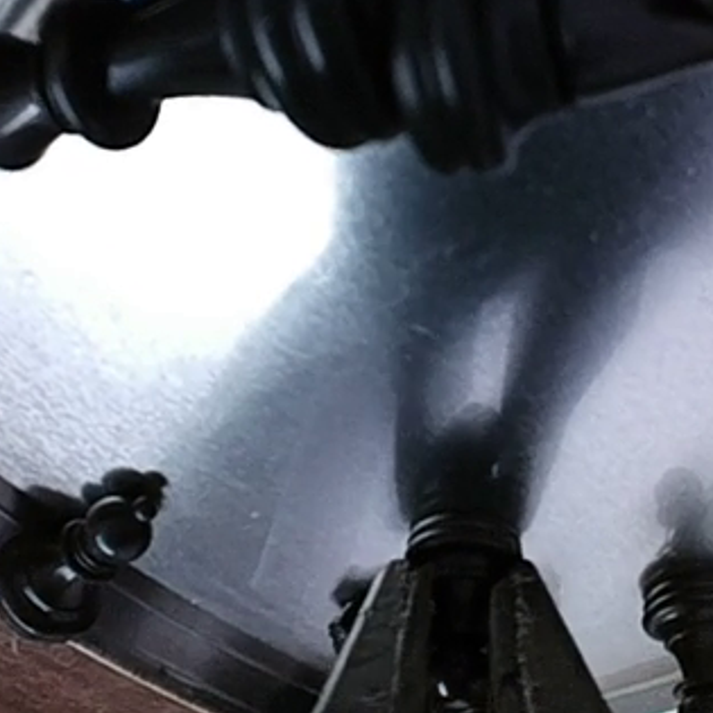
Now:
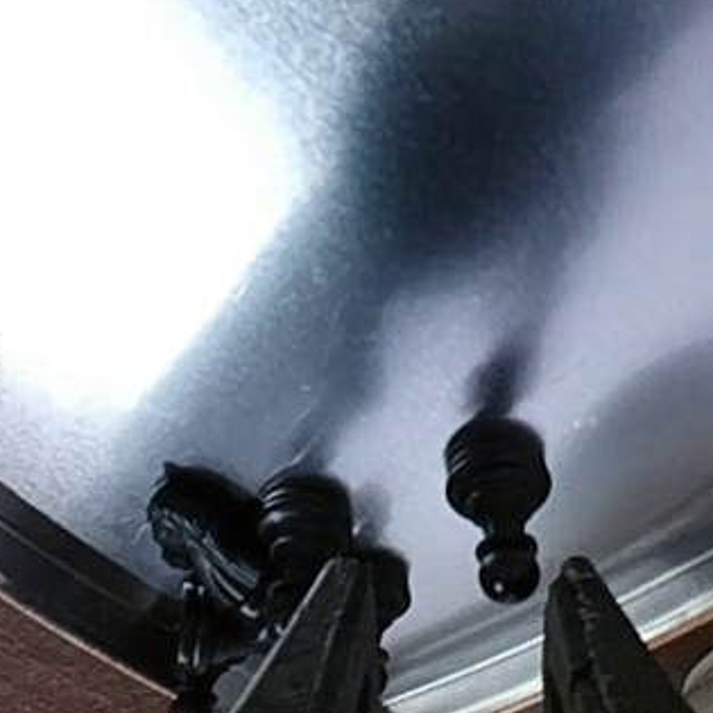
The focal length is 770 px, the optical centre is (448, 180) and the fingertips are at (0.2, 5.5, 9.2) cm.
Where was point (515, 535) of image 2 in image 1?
[712, 679]
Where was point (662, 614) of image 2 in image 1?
out of view
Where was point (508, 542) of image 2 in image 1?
[706, 686]
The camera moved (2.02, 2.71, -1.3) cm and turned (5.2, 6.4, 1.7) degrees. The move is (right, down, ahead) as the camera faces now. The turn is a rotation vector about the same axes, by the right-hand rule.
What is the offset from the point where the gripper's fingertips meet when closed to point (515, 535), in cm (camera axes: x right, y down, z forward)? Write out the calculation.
Match in image 1: (712, 679)
Lens distortion: too large to triangulate
Depth by eye: about 9.8 cm
Right of the camera: about 0.9 cm
Down from the camera: about 4.9 cm
Offset = (right, down, depth) - fingertips = (0.9, 4.9, 9.8) - (0.2, 5.5, 9.2) = (0.7, -0.6, 0.6) cm
Would the fingertips close on that exact spot? maybe
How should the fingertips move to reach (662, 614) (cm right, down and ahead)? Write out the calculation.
Match in image 1: out of view, so can't triangulate
Depth by eye: about 11.9 cm
Right of the camera: about 3.8 cm
Down from the camera: about 7.8 cm
Offset = (right, down, depth) - fingertips = (3.8, 7.8, 11.9) - (0.2, 5.5, 9.2) = (3.6, 2.3, 2.7) cm
Would the fingertips close on that exact spot? no
